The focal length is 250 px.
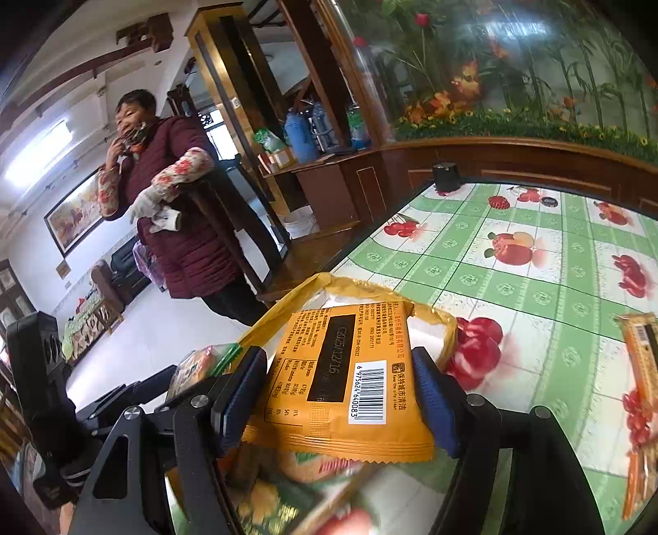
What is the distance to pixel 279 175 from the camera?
6.119ft

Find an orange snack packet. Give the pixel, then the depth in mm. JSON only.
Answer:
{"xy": [341, 379], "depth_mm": 100}

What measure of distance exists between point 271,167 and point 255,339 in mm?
1751

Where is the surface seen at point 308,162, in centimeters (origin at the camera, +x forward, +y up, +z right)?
(148.2, 77.2, -17.1)

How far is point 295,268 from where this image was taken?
1.000m

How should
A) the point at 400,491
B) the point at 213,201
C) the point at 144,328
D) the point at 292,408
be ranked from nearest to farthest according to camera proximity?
1. the point at 292,408
2. the point at 400,491
3. the point at 213,201
4. the point at 144,328

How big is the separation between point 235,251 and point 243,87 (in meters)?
1.598

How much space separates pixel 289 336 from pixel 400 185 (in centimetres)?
137.0

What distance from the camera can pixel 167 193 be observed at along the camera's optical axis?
24.70 inches

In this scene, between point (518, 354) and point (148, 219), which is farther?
point (148, 219)

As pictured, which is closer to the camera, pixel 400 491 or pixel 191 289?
pixel 400 491

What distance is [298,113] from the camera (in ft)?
4.558

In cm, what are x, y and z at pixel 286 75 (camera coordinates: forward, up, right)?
(334.0, 370.9, -87.0)

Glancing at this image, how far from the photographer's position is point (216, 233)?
864mm

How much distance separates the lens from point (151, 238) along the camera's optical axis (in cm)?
78.2

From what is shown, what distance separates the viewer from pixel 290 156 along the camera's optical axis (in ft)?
5.541

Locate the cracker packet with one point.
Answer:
(198, 364)

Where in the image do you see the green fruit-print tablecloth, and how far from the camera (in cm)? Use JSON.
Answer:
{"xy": [535, 255], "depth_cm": 25.7}

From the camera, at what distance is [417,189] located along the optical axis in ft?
1.683

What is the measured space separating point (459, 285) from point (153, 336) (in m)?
2.683
